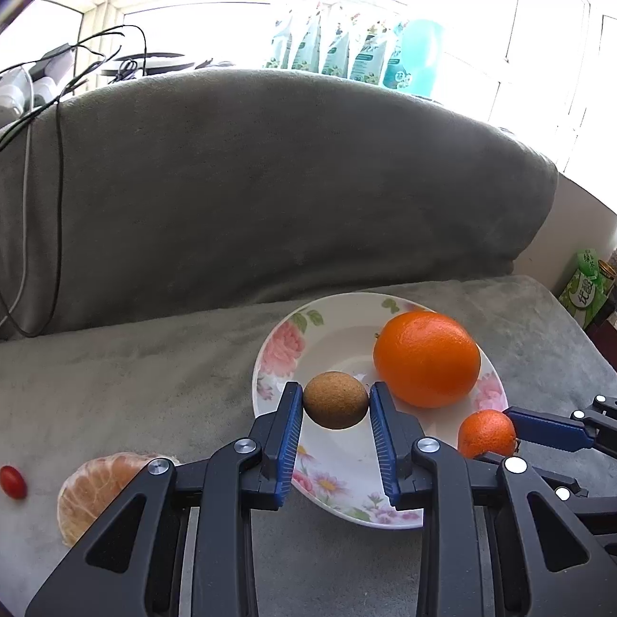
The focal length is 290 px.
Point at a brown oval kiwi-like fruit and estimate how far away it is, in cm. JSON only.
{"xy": [335, 399], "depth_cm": 11.1}
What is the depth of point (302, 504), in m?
0.144
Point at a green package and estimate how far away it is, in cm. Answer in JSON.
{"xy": [583, 296], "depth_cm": 55.0}
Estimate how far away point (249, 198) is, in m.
0.207
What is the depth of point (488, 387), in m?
0.199
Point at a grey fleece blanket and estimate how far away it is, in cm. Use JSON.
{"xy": [341, 564], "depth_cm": 12.0}
